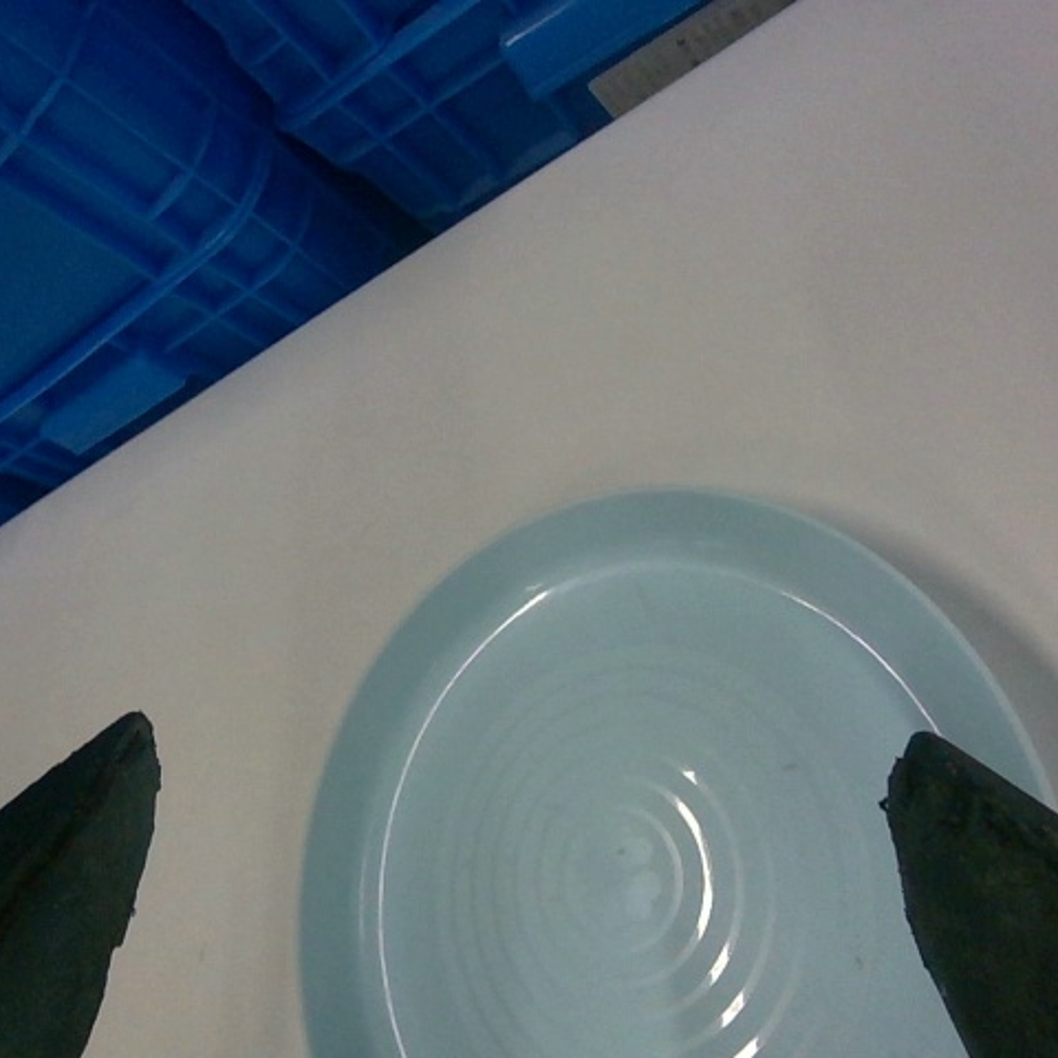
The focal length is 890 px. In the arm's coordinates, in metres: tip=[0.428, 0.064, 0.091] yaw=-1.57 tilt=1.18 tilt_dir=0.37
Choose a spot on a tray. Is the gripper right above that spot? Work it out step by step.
Tray: pixel (673, 816)
Where the gripper would land: (861, 874)
Error right in the picture ≈ -0.039 m
Error up in the picture ≈ 0.016 m
Picture right, in the arm's axes = (cos(yaw), sin(yaw)) = (cos(-1.57), sin(-1.57)) = (0.001, -1.000)
Picture up, in the arm's axes = (-sin(yaw), cos(yaw)) = (1.000, 0.001)
Move = error right · picture right + error up · picture up = -0.039 · (0.001, -1.000) + 0.016 · (1.000, 0.001) = (0.016, 0.039) m
New position = tip + move = (0.428, 0.064) + (0.016, 0.039) = (0.444, 0.103) m
Distance to move = √(0.016² + 0.039²) = 0.042 m
Lined up (within 0.02 m)? 0.042 ≥ 0.02, so no
